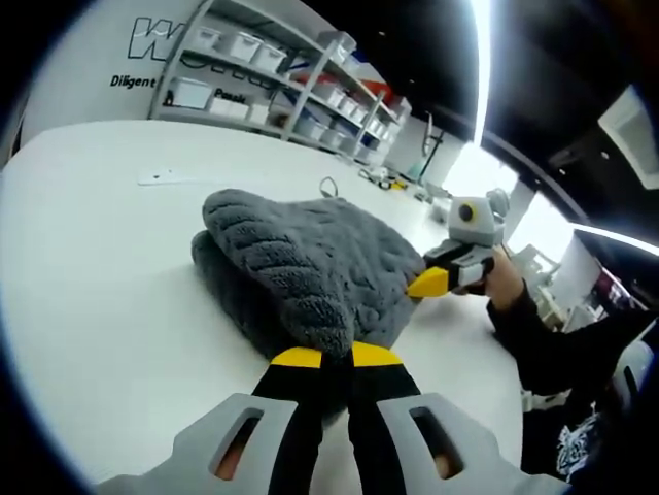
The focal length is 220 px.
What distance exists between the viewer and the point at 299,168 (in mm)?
619

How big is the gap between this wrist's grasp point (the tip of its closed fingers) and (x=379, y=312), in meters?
0.05

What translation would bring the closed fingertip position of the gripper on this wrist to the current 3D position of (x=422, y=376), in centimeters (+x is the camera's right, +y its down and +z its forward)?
(8.2, 6.5, 3.3)

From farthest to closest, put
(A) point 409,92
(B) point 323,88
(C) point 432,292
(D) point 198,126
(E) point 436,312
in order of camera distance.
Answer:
1. (A) point 409,92
2. (B) point 323,88
3. (D) point 198,126
4. (E) point 436,312
5. (C) point 432,292

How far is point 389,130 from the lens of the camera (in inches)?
170.08

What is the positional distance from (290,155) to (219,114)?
1.71 metres

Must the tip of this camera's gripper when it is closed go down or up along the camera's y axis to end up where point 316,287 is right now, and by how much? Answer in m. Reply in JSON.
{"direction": "up", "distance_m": 0.031}

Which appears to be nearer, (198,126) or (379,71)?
(198,126)

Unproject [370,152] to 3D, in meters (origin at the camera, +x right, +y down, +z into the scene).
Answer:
(0.762, -1.967, 4.182)

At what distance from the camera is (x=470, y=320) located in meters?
0.29

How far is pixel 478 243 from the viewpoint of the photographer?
0.811 feet

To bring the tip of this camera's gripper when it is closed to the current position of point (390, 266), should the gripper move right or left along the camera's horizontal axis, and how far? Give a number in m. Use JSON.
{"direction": "right", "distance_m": 0.056}

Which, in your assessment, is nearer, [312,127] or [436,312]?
[436,312]

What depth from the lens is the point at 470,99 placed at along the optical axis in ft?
8.76

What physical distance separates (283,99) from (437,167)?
14.305 feet

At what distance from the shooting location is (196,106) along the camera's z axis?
56.65 inches

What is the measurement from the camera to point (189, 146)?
392 millimetres

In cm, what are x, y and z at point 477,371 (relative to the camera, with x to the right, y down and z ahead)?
(17.2, 14.9, 18.6)

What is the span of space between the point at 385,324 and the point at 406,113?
562.1cm

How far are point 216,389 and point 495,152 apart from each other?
20.829ft

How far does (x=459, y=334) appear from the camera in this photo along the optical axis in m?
0.24

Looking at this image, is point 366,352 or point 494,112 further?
point 494,112

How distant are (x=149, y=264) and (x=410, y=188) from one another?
4.704ft

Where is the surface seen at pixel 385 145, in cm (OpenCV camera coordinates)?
(122.0, -236.0, 460.9)

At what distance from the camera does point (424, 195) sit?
152.8 cm

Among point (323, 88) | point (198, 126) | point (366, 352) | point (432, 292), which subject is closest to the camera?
point (366, 352)

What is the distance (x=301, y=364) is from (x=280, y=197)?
311mm
